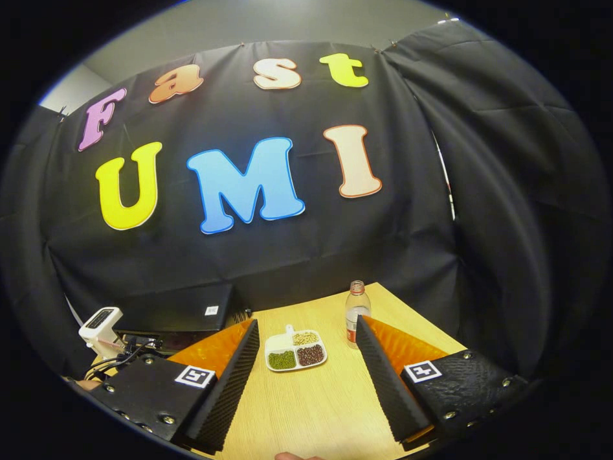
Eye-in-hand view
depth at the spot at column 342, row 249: 663 millimeters
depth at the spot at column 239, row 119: 516 millimeters
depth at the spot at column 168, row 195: 506 millimeters
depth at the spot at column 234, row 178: 546 millimeters
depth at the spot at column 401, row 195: 661 millimeters
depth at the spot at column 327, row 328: 542 millimeters
